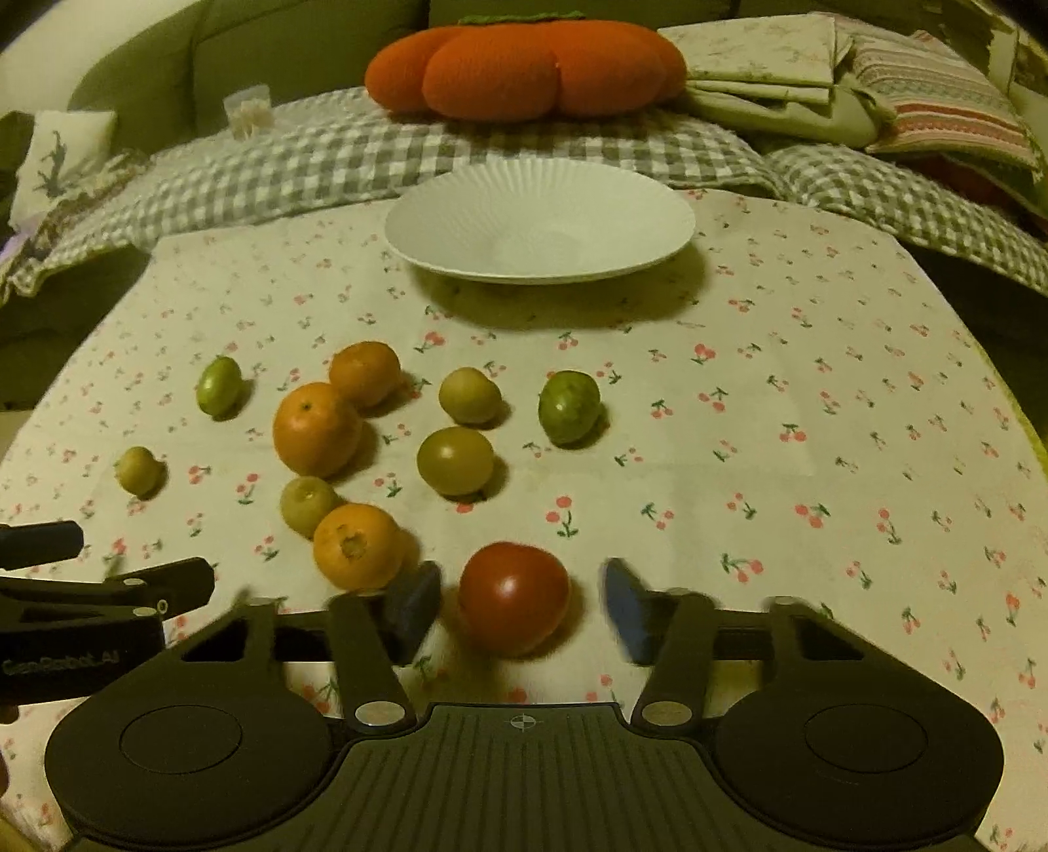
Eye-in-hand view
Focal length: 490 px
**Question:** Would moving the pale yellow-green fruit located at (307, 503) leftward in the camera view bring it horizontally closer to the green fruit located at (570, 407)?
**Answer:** no

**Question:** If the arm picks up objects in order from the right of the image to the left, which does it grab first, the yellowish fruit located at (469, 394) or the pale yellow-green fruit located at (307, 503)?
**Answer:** the yellowish fruit

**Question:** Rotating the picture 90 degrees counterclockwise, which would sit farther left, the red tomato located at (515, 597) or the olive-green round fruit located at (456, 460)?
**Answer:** the olive-green round fruit

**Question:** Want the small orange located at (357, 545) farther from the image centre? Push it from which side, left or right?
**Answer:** right

